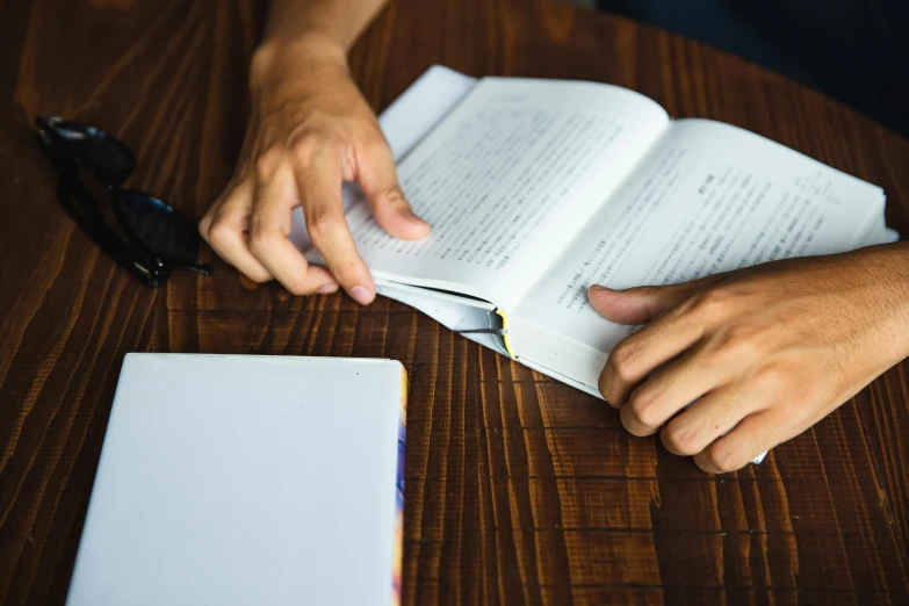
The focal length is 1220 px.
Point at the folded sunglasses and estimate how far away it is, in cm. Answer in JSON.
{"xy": [130, 209], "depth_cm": 54.6}
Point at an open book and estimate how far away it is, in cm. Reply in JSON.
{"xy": [584, 211], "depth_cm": 53.2}
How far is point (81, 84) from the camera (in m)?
0.614
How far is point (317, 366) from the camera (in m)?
0.480
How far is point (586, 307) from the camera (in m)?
0.495
